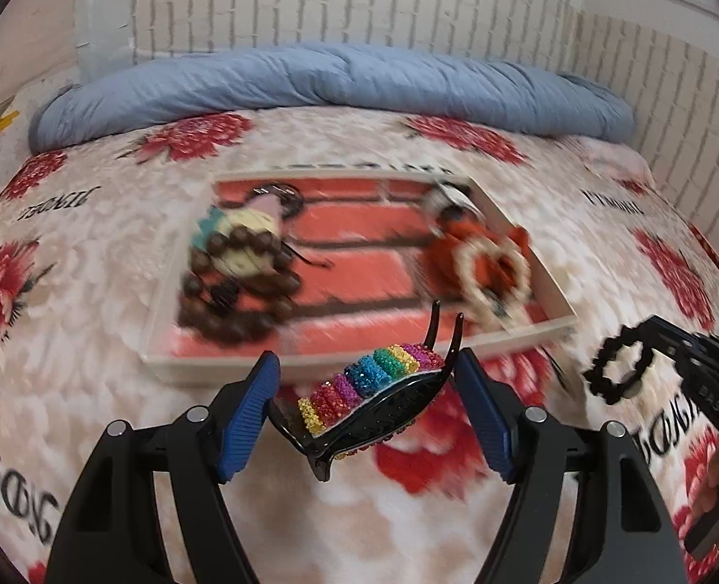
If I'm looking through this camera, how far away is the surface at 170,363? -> 15.1cm.
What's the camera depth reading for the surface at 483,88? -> 61.0cm.
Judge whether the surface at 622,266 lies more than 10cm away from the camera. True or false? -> True.
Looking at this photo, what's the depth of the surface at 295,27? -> 72.3cm.
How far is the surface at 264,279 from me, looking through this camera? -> 22.4cm.
